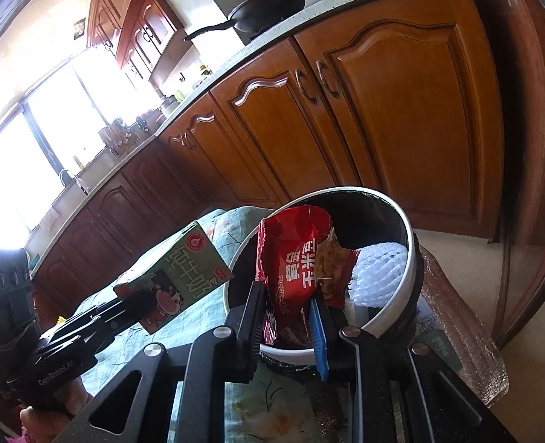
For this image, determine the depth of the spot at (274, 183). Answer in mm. 992 mm
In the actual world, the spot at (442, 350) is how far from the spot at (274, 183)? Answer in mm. 870 mm
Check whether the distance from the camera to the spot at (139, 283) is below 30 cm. Yes
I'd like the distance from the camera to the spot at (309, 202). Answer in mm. 290 mm
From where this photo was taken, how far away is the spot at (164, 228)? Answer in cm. 155.3 cm
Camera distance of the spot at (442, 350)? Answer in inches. 9.3 in
